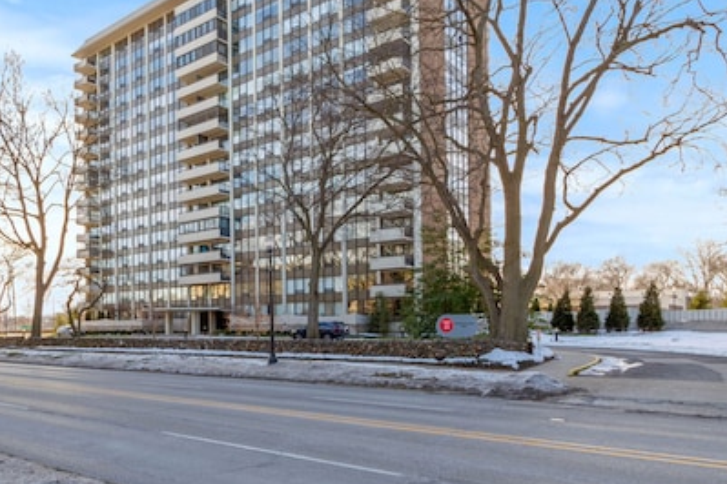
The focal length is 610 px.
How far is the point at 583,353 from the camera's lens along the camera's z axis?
30.4 m

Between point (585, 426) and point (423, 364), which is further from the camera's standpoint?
point (423, 364)

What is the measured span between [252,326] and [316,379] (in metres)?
41.6

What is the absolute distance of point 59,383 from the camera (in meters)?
18.8

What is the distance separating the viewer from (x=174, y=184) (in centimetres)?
7517

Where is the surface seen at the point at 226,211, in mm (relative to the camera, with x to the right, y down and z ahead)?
(-15754, -3472, 68798)

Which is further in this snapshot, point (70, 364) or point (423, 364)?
point (70, 364)

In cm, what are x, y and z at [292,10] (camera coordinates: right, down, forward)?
(-770, -2485, 6453)

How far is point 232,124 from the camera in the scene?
69.7 metres

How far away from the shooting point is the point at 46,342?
115ft

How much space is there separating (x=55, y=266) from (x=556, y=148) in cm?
2915

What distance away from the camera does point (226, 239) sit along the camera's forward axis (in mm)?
68145

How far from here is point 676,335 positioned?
51.2 metres

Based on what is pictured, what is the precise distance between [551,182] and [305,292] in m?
42.4

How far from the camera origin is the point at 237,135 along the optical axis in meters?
69.2

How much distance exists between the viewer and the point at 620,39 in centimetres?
2062

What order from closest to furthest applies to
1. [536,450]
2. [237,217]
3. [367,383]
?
[536,450], [367,383], [237,217]

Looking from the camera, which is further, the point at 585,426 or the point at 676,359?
the point at 676,359

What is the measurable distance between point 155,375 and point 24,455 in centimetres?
1350

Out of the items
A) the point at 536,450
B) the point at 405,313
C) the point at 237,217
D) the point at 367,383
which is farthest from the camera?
the point at 237,217

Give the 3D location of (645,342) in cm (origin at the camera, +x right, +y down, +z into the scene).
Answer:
(1862, 669, 4207)

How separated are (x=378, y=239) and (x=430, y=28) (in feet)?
121

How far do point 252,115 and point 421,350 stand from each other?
48370 millimetres
